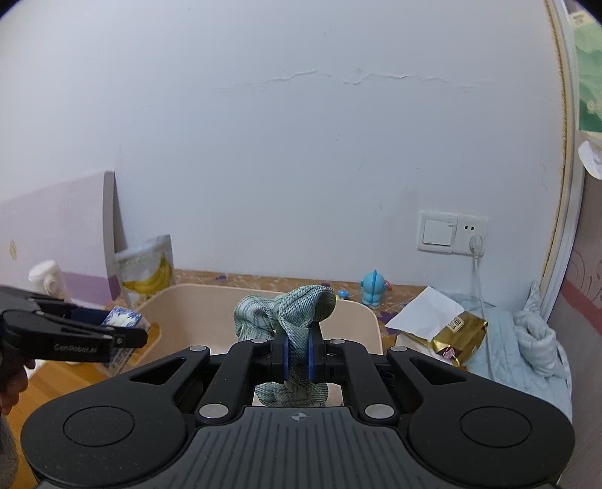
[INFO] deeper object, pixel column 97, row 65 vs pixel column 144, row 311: pixel column 97, row 65
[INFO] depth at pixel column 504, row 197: 49.7 cm
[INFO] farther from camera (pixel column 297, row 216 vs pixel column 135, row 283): pixel column 297, row 216
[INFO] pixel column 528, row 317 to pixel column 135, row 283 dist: 82.9 cm
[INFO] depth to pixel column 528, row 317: 46.5 cm
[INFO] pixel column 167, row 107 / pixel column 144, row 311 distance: 49.9 cm
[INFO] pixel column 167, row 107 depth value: 54.5 cm
